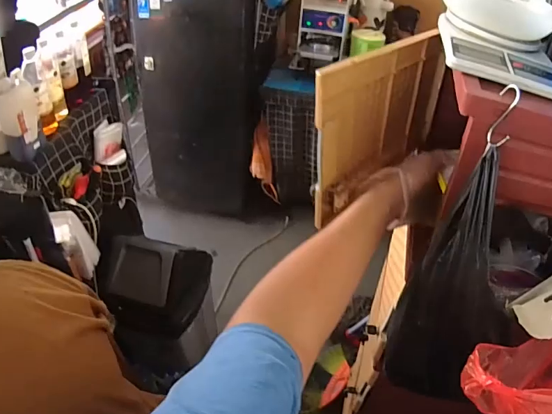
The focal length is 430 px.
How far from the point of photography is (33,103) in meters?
0.89

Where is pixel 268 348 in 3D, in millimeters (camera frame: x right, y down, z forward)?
(-8, 121, 355)

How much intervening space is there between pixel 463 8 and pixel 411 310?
1.292ft

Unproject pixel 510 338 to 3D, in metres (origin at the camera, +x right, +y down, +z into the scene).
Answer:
(0.259, 0.144, 0.409)

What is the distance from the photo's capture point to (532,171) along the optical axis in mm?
429

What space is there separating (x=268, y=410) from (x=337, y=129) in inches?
14.71

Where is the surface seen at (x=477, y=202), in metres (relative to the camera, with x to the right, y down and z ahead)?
(0.212, -0.007, 0.419)

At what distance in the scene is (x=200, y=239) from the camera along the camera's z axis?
2435 millimetres

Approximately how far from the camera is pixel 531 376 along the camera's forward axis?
0.42m

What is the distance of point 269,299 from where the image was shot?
16.34 inches

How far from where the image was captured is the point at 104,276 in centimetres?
132.2

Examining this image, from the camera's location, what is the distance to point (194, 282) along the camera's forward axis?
138.1 cm

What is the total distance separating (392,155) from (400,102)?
0.10 metres

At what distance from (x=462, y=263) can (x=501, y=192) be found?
3.86 inches

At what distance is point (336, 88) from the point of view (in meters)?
0.51

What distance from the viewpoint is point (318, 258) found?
17.53 inches
